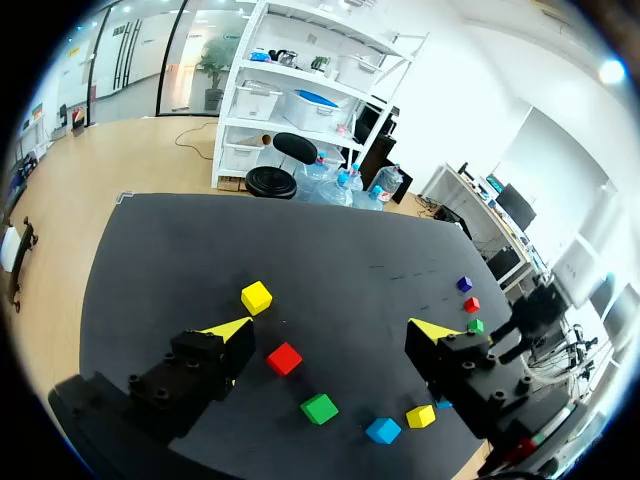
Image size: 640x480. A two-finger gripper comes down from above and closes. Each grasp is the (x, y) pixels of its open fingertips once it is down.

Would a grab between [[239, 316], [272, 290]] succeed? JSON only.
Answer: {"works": true}

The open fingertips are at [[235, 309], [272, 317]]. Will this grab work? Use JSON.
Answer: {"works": false, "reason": "slips"}

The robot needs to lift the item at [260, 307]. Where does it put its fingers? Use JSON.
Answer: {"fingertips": [[237, 294], [274, 308]]}

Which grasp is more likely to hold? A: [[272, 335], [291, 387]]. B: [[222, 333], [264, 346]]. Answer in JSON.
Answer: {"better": "A", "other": "misses"}

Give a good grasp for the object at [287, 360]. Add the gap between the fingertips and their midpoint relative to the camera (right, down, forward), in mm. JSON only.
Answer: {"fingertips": [[268, 345], [295, 375]], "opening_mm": 52, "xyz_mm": [-60, 147, 230]}

